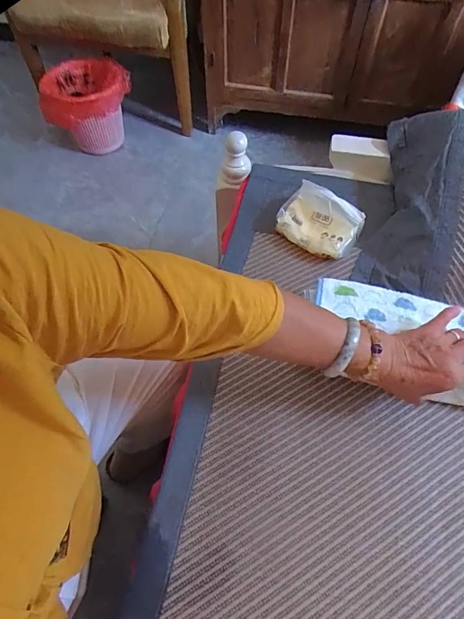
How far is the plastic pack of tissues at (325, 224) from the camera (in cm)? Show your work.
Edges: (285, 202), (354, 245)
Real span ≈ 13.4 cm
Span in the image = √((354 − 285)² + (245 − 202)²) = 81 px
Focal length ≈ 390 px
Distance from the camera = focal length × real span / span in the image = 390 × 13.4 / 81 = 64.5 cm
